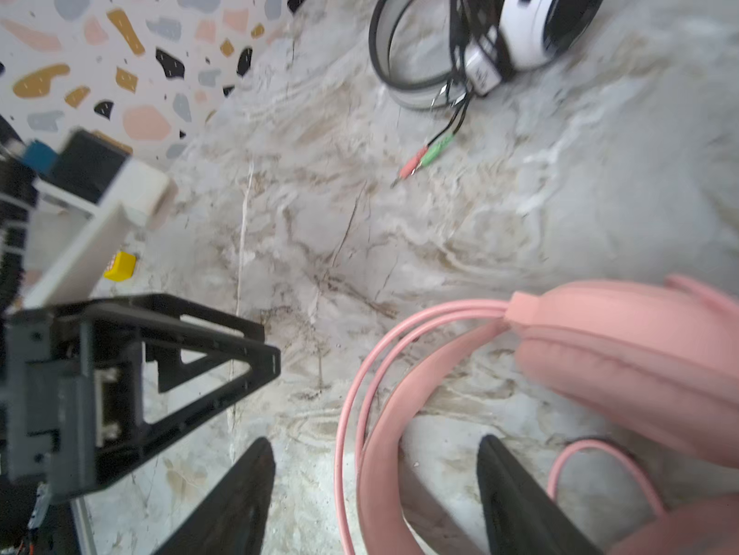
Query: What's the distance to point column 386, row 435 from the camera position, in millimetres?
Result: 211 millimetres.
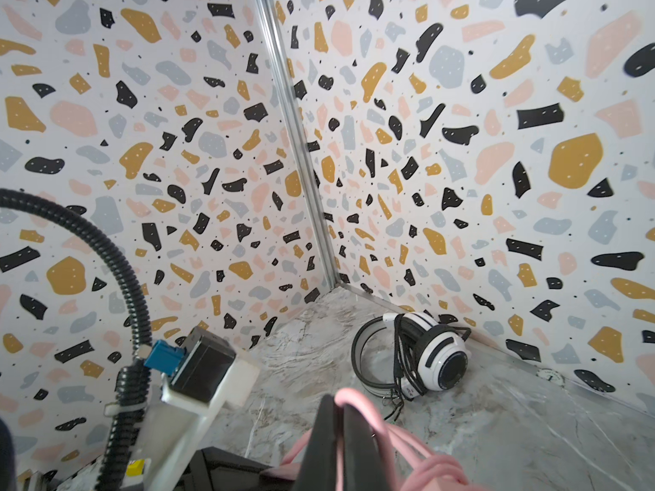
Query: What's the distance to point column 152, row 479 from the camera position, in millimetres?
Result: 168 millimetres.
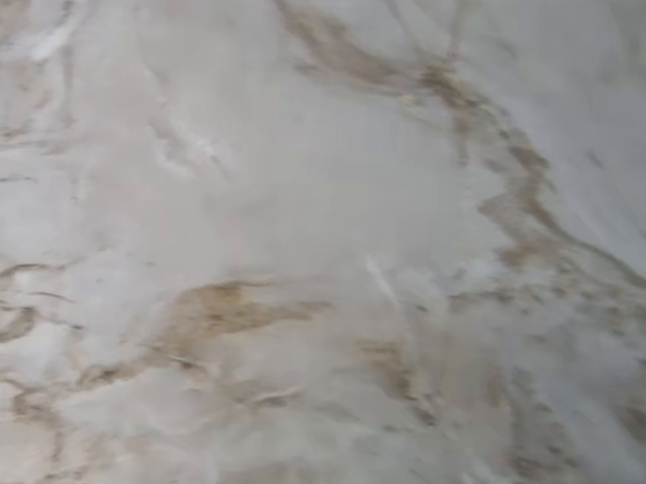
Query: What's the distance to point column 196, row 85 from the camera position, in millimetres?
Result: 289 millimetres.
